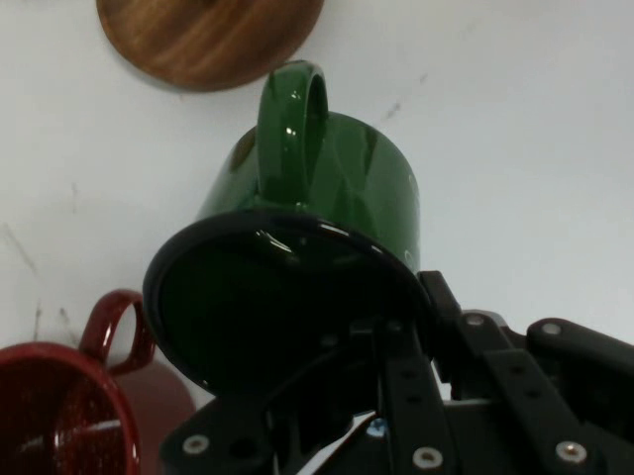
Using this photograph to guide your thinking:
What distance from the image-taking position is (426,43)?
0.354 metres

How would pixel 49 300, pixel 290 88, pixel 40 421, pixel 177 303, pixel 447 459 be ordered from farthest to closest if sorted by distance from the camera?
pixel 49 300 → pixel 40 421 → pixel 177 303 → pixel 290 88 → pixel 447 459

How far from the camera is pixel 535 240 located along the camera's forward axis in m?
0.325

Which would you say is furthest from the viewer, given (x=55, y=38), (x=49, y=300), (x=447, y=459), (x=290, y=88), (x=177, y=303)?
(x=55, y=38)

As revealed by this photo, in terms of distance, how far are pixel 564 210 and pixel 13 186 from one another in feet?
1.060

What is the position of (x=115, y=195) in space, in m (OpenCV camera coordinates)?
(-0.120, -0.025, 0.358)

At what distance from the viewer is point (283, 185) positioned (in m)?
0.155

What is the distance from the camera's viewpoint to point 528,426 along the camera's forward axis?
0.099 meters

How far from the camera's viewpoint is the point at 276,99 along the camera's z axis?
160 mm

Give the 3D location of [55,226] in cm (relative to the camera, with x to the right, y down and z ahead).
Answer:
(-15.6, -0.6, 36.0)

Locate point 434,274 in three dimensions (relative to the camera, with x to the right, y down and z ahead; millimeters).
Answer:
(36, 12, 187)

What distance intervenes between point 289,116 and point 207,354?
9.2cm

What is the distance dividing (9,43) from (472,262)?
0.325 metres

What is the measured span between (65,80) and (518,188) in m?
0.284

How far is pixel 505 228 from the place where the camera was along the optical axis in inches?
12.93

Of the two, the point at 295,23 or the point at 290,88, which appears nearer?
the point at 290,88

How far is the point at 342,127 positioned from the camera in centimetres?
20.5

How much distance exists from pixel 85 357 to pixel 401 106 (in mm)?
215

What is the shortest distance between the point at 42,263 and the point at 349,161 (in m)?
0.244

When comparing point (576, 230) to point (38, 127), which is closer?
point (576, 230)

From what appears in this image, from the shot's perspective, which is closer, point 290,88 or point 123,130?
point 290,88

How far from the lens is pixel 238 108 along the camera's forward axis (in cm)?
36.0

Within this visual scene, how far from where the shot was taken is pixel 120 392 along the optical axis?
248 millimetres
